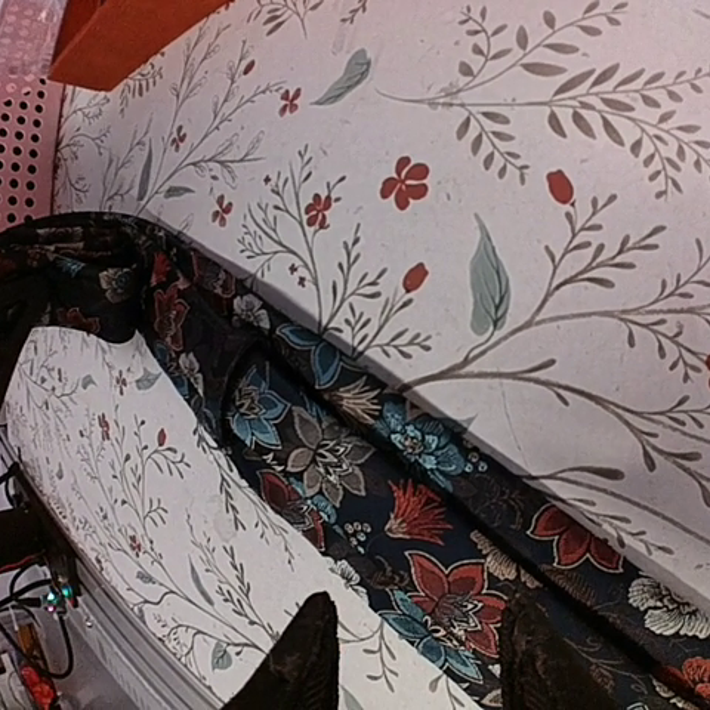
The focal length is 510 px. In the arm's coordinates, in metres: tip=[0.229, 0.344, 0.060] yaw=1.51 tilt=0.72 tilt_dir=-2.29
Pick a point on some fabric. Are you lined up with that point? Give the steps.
Fabric: at (443, 536)
Going straight down, the gripper lands at: (501, 545)
Gap right in the picture ≈ -0.017 m
Gap up in the picture ≈ 0.000 m
Picture right, in the arm's axes = (cos(yaw), sin(yaw)) = (cos(1.51), sin(1.51)) = (0.061, 0.998)
Picture up, in the arm's axes = (-sin(yaw), cos(yaw)) = (-0.998, 0.061)
Move = gap right × picture right + gap up × picture up = -0.017 × (0.061, 0.998) + 0.000 × (-0.998, 0.061) = (-0.001, -0.017) m
Target = tip + move = (0.229, 0.344) + (-0.001, -0.017) = (0.228, 0.327) m
Length of the move = √((-0.001)² + (-0.017)²) = 0.017 m
Lined up (within 0.02 m)? 0.017 < 0.02, so yes
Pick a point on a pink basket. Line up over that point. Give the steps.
Pink basket: at (5, 148)
Going straight down, the gripper lands at: (501, 545)
Gap right in the picture ≈ -0.386 m
Gap up in the picture ≈ 0.219 m
Picture right, in the arm's axes = (cos(yaw), sin(yaw)) = (cos(1.51), sin(1.51)) = (0.061, 0.998)
Picture up, in the arm's axes = (-sin(yaw), cos(yaw)) = (-0.998, 0.061)
Move = gap right × picture right + gap up × picture up = -0.386 × (0.061, 0.998) + 0.219 × (-0.998, 0.061) = (-0.242, -0.372) m
Target = tip + move = (0.229, 0.344) + (-0.242, -0.372) = (-0.013, -0.028) m
Length of the move = √((-0.242)² + (-0.372)²) = 0.444 m
Lined up already (within 0.02 m)? 0.444 ≥ 0.02, so no
